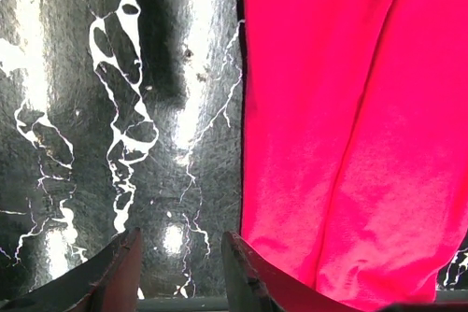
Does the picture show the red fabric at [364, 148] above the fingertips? yes
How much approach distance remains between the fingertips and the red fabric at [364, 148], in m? about 0.079 m
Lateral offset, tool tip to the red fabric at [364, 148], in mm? 108 mm right
